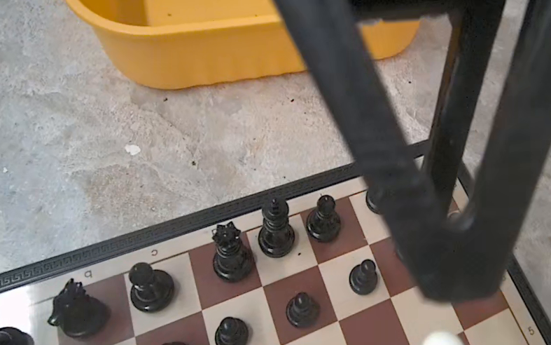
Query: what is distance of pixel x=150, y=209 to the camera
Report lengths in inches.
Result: Approximately 12.1 inches.
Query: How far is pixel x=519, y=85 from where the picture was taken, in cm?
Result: Depth: 6.8 centimetres.
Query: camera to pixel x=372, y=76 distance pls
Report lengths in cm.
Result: Looks like 7.0 centimetres.
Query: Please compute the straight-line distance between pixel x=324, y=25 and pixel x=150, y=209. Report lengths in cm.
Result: I'd say 25.5 centimetres.
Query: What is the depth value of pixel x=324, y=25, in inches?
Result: The depth is 2.6 inches.
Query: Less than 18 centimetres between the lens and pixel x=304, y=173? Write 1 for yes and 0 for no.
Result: 0
